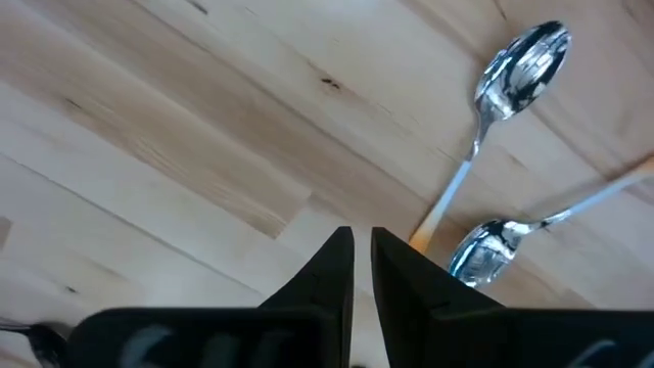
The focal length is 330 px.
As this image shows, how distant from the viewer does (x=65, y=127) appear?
0.610ft

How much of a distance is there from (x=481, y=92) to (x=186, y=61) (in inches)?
6.12

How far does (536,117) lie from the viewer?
0.185 metres

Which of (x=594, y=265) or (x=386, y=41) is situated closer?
(x=386, y=41)

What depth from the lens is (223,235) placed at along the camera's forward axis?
8.46 inches

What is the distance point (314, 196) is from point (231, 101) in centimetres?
7.3

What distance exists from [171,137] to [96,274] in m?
0.121

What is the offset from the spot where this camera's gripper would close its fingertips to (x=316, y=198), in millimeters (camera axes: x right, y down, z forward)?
(-20, -10, 96)

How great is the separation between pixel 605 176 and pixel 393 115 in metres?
0.137

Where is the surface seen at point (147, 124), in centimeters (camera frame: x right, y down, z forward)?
(-10.4, -3.5, 18.6)

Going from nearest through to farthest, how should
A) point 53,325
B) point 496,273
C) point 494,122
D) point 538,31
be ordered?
point 538,31 → point 494,122 → point 496,273 → point 53,325

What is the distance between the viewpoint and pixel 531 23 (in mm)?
166

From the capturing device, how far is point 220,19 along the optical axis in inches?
6.49

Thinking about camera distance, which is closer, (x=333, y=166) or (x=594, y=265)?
(x=333, y=166)

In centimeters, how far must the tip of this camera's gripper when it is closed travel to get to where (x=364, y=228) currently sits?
10.5

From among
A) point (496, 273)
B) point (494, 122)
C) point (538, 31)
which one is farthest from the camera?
point (496, 273)

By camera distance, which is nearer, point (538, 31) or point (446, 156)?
point (538, 31)

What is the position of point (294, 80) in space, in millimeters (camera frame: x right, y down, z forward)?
(-20, -56, 177)

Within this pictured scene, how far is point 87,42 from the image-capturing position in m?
0.169

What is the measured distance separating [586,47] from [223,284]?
25.9cm

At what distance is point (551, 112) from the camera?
18.4 centimetres

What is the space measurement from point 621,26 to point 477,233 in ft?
0.425

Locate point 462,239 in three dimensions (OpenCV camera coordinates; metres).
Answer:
(0.086, 0.035, 0.216)

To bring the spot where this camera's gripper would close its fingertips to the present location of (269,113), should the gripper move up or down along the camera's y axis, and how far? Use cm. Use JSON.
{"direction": "up", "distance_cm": 5.8}

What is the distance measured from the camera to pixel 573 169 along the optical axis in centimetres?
19.7

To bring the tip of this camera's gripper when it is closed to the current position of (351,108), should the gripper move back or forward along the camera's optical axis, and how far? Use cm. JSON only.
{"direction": "forward", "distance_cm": 7.4}

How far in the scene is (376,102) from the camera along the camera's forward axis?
182 mm
